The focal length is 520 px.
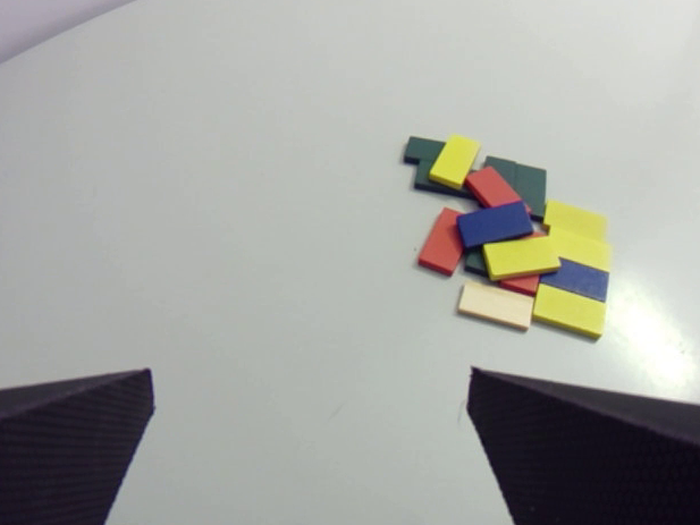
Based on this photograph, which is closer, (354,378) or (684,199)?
(354,378)

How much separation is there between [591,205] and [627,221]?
0.03m

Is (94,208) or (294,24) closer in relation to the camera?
(94,208)

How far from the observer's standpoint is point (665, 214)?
0.995 feet

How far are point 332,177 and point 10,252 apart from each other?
0.770ft

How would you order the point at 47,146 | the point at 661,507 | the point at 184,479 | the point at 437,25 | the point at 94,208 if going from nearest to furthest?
1. the point at 661,507
2. the point at 184,479
3. the point at 94,208
4. the point at 47,146
5. the point at 437,25

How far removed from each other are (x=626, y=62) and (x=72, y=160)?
1.602ft

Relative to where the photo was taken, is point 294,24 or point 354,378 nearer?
point 354,378

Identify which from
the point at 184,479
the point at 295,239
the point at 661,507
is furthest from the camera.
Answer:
the point at 295,239

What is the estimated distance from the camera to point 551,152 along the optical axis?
1.104ft

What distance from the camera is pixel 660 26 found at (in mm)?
445

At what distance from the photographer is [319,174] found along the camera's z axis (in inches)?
13.09

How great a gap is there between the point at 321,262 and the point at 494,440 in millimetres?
201

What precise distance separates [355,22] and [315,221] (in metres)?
0.24

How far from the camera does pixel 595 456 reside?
0.226ft

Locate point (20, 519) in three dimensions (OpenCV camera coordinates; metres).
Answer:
(-0.047, 0.038, 0.057)

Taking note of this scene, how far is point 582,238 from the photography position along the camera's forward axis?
11.34 inches

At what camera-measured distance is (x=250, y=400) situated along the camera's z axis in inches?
9.79

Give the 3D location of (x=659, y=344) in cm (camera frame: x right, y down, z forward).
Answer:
(17.7, 4.7, 25.3)

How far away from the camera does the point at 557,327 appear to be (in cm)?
26.2

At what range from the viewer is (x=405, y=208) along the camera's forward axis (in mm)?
314

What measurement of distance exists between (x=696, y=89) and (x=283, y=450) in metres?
0.46

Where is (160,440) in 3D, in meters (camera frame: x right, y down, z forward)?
(-0.094, 0.091, 0.237)
